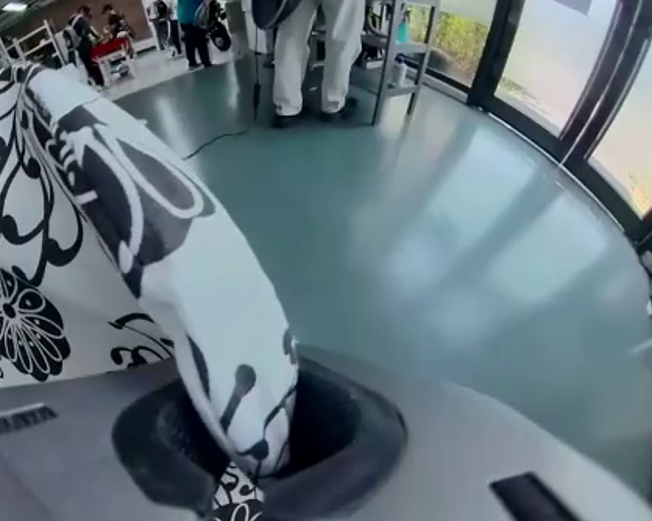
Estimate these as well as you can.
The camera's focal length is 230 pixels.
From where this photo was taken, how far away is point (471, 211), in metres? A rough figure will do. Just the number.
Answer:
0.92
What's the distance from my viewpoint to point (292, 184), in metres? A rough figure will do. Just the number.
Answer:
0.90
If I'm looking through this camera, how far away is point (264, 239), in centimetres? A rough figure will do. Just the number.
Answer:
76
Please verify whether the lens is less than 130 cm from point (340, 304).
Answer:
Yes
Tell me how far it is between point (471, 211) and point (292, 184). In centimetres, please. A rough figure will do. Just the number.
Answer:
74
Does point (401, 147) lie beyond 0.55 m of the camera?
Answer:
Yes
